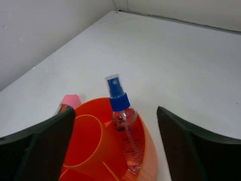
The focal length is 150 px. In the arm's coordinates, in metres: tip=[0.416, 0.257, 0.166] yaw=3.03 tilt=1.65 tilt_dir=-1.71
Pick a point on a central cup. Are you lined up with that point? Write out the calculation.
Central cup: at (88, 141)
Going straight down, the gripper lands at: (128, 130)
Gap right in the picture ≈ -0.061 m
Gap up in the picture ≈ 0.002 m
Picture right, in the arm's axes = (cos(yaw), sin(yaw)) = (cos(3.03), sin(3.03)) = (-0.994, 0.111)
Picture up, in the arm's axes = (-sin(yaw), cos(yaw)) = (-0.111, -0.994)
Move = gap right * picture right + gap up * picture up = -0.061 * (-0.994, 0.111) + 0.002 * (-0.111, -0.994) = (0.060, -0.009) m
Goal = tip + move = (0.416, 0.257) + (0.060, -0.009) = (0.476, 0.248) m
Distance to move = sqrt(0.060^2 + (-0.009)^2) = 0.061 m
Lined up (within 0.02 m)? 0.061 >= 0.02, so no
